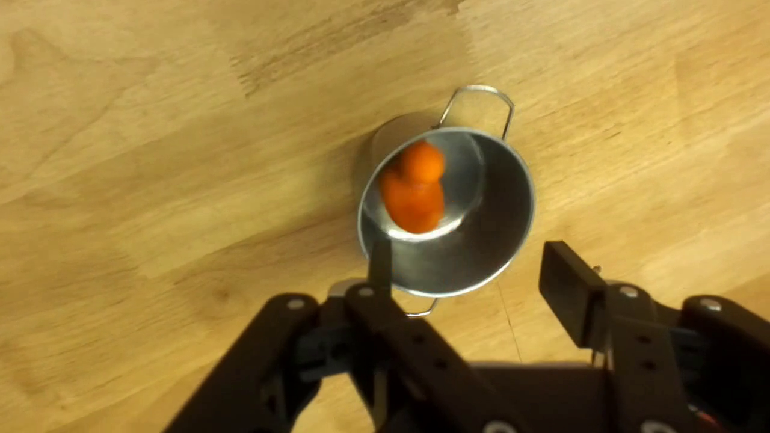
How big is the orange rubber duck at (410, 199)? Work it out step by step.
True size ≈ 5.3 cm
Opposite edges: (410, 232), (412, 144)
Apparent size = √((412 - 410)² + (232 - 144)²) = 88 px
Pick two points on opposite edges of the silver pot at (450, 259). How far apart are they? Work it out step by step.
True size ≈ 11.0 cm
Opposite edges: (408, 114), (487, 282)
Apparent size = √((487 - 408)² + (282 - 114)²) = 186 px
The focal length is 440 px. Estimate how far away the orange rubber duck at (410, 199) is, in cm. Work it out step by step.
Distance = focal length × true size / apparent size = 440 × 5.3 / 88 = 26.5 cm
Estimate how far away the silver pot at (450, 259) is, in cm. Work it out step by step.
Distance = focal length × true size / apparent size = 440 × 11.0 / 186 = 26.0 cm
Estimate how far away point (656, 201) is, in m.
0.340
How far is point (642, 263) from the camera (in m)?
0.363
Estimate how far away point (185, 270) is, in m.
0.285
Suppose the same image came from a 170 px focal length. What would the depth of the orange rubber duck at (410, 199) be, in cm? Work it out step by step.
Distance = focal length × true size / apparent size = 170 × 5.3 / 88 = 10.2 cm
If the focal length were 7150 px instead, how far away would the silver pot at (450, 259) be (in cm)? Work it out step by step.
Distance = focal length × true size / apparent size = 7150 × 11.0 / 186 = 422.8 cm
